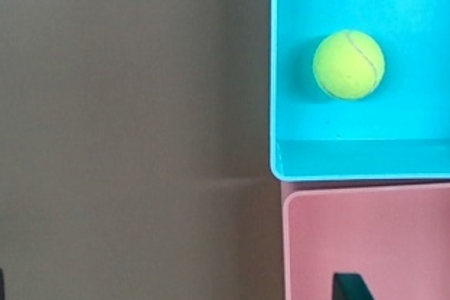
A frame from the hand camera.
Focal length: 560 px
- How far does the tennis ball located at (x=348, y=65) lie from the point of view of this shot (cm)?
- I'd say 50.2 cm.
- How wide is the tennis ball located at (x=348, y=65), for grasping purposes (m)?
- My estimate is 0.063 m.
